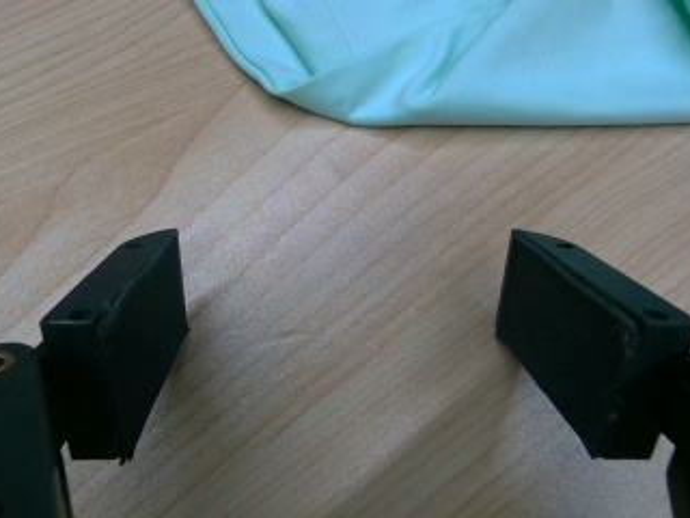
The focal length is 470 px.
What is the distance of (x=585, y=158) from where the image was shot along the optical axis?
131 millimetres

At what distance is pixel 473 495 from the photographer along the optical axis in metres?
0.091

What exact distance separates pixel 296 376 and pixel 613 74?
122mm

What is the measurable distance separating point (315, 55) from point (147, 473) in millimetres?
117

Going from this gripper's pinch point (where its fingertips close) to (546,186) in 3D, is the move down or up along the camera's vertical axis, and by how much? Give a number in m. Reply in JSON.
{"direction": "up", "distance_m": 0.021}

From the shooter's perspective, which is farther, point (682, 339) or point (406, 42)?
point (406, 42)

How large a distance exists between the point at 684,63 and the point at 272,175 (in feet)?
0.408

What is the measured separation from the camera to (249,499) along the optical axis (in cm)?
8.7

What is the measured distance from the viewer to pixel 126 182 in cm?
11.7

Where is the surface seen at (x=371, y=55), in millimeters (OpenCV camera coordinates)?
(7, -58, 133)

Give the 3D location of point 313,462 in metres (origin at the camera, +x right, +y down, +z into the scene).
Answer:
(-0.006, 0.040, 0.091)

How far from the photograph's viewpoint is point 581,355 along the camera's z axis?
0.074 m

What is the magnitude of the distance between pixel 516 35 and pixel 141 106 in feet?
0.353

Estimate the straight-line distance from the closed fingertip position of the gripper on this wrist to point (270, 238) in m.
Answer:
0.020

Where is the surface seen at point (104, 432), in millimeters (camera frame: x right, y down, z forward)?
(-34, 25, 64)

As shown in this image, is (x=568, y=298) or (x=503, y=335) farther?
(x=503, y=335)

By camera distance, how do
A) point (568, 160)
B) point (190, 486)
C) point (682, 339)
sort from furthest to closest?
point (568, 160) → point (190, 486) → point (682, 339)

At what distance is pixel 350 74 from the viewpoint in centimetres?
13.0

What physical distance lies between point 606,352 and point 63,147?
5.19 inches

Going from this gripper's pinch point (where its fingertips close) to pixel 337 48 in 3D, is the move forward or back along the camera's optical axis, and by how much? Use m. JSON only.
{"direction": "forward", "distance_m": 0.026}

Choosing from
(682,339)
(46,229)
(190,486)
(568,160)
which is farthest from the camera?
(568,160)

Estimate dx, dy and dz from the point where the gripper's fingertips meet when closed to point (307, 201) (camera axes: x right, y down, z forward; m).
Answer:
(-0.010, -0.017, 0.006)

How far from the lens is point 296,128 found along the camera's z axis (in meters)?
0.129

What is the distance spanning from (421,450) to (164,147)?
0.098 m

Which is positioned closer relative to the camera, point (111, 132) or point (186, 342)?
point (186, 342)

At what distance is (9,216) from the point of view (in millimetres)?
110

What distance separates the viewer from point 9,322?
0.321 feet
